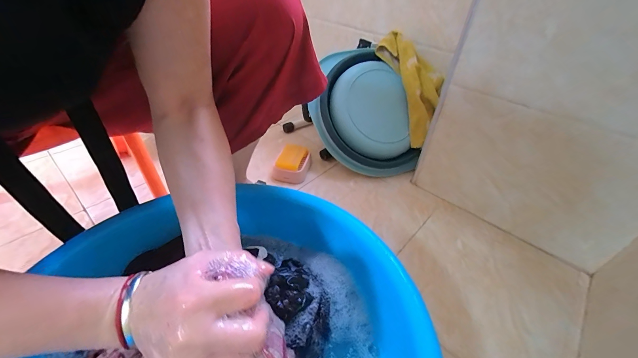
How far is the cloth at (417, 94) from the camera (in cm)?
78.5
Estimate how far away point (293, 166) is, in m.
0.766
